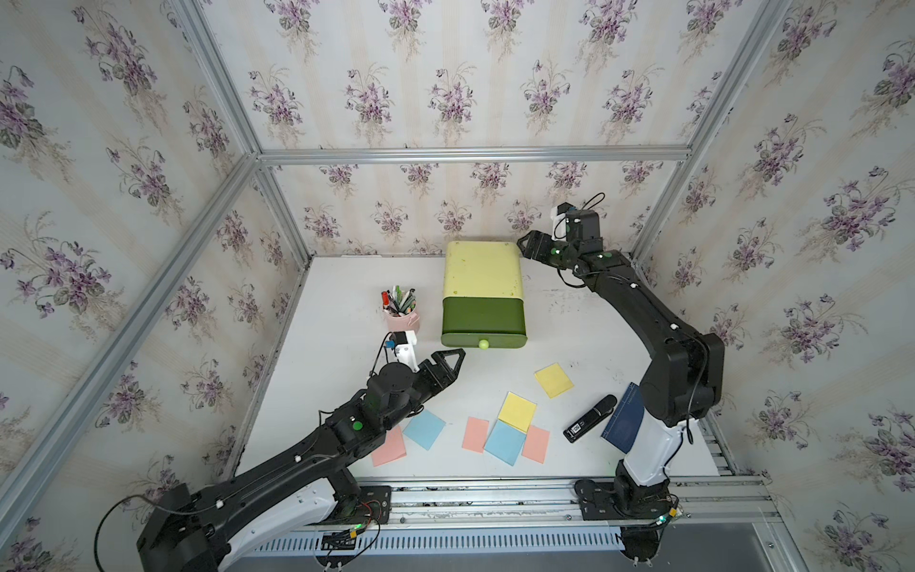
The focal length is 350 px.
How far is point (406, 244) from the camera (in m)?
1.230
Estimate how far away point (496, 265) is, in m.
0.898
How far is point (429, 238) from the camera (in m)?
1.220
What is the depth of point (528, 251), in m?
0.811
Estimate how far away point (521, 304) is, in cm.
85.3
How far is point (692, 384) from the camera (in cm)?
51.0
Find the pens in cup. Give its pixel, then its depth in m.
(395, 301), 0.982 m
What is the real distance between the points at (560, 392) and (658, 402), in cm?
41.2
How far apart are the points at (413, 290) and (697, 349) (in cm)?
65.8
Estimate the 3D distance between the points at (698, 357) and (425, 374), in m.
0.449
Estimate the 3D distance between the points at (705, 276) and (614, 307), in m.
0.549
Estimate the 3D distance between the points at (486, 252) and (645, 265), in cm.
67.8
